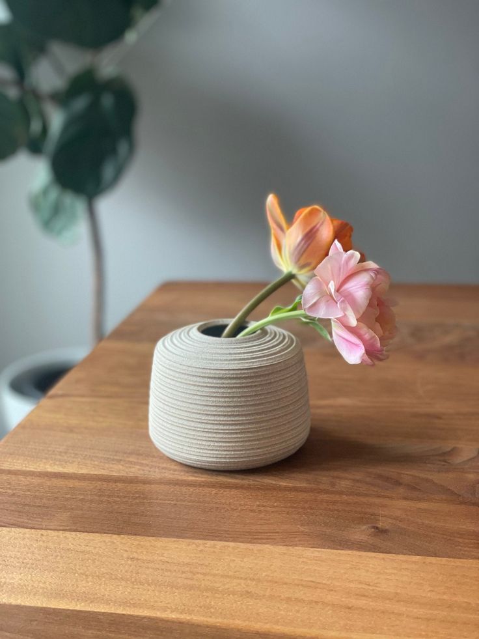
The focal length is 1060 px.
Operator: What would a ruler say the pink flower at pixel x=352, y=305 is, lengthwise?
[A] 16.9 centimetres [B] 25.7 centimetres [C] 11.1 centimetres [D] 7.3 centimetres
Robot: [C]
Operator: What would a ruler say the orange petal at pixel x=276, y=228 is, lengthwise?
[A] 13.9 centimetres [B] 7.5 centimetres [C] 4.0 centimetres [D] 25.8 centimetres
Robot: [B]
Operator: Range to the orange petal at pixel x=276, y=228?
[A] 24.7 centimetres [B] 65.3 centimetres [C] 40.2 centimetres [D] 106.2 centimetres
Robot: [D]
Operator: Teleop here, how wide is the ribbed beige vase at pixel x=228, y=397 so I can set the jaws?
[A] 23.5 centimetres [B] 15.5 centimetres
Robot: [B]
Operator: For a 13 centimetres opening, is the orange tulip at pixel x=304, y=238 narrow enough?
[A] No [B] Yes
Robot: [B]
